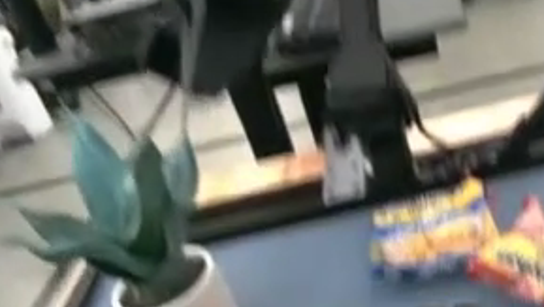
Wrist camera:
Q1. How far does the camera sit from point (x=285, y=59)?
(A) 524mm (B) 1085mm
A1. B

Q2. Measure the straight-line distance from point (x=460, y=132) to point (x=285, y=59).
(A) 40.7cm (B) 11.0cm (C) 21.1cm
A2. A

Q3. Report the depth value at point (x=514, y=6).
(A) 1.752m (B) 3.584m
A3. B

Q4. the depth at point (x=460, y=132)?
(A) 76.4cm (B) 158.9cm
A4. A

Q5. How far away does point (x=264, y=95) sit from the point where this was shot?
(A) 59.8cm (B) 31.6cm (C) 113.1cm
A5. C

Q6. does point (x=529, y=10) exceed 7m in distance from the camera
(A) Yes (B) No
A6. B

